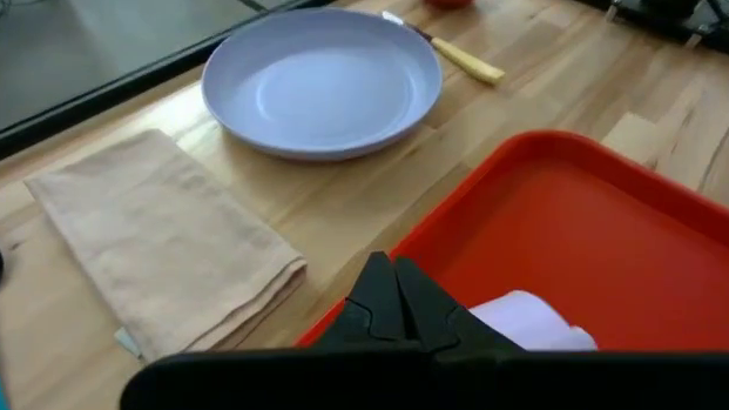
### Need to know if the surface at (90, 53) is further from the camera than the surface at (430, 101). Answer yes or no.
yes

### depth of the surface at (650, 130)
approx. 40.5 cm

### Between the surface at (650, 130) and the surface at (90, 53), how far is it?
approx. 252.5 cm

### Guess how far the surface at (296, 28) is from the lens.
approx. 47.3 cm

